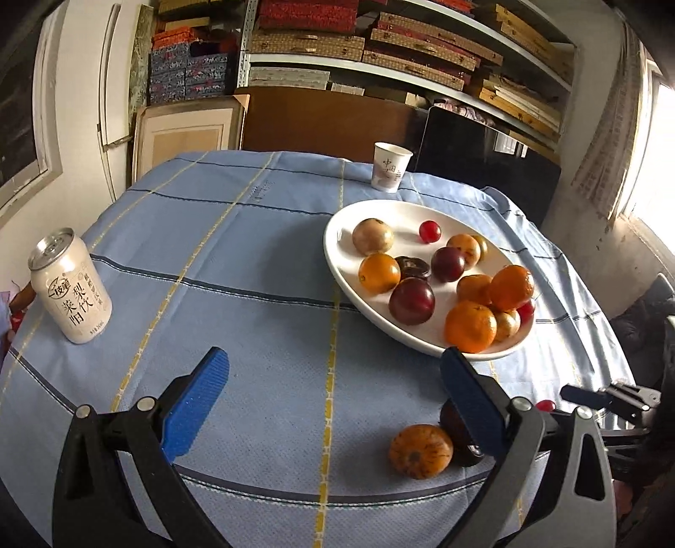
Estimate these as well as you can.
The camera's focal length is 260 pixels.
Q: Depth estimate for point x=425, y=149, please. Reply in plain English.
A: Approximately 43.1 inches.
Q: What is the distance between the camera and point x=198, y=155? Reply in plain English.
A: Around 19.3 inches.
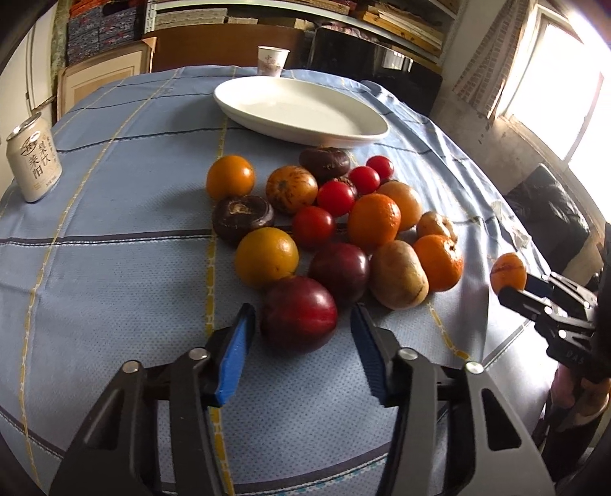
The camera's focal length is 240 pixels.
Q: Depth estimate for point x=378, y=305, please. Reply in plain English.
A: Approximately 6.0 inches.
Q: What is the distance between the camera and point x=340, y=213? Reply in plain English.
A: Around 6.7 inches.
